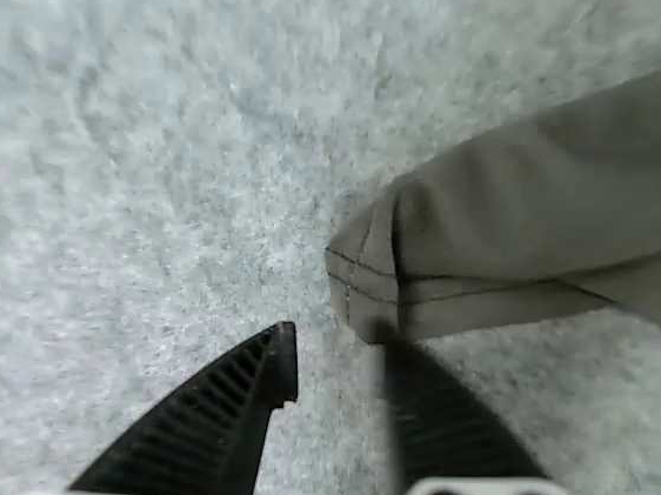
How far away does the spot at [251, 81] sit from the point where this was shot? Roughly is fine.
Approximately 6in.
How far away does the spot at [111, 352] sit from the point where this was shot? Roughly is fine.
Approximately 6in.
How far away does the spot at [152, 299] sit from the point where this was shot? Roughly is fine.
Approximately 6in.
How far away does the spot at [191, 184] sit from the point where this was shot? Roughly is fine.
Approximately 6in.
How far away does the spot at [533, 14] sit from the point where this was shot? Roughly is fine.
Approximately 6in.
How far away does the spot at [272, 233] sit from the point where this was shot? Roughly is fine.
Approximately 6in.
